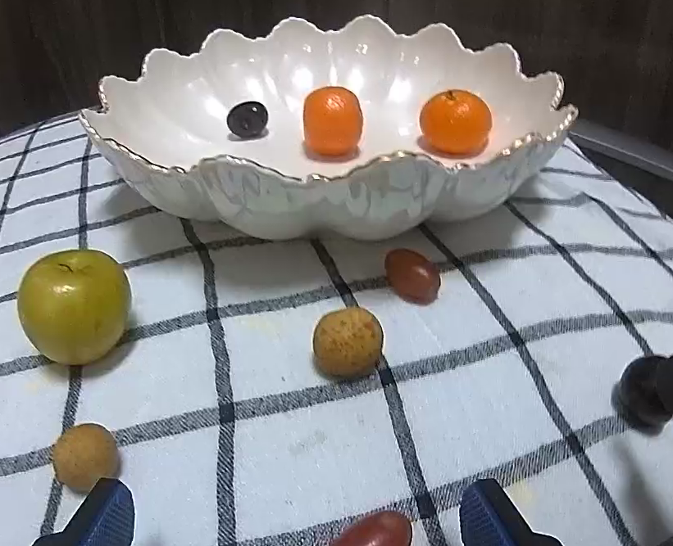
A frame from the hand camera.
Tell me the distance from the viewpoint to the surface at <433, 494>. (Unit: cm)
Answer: 14.6 centimetres
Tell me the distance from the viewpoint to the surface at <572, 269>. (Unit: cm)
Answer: 23.7 centimetres
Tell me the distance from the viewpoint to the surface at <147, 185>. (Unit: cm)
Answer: 21.1 centimetres
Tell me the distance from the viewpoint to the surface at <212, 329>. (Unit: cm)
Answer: 20.6 centimetres
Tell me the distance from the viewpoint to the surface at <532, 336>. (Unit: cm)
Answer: 20.2 centimetres
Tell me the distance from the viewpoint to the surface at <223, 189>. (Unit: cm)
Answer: 18.9 centimetres
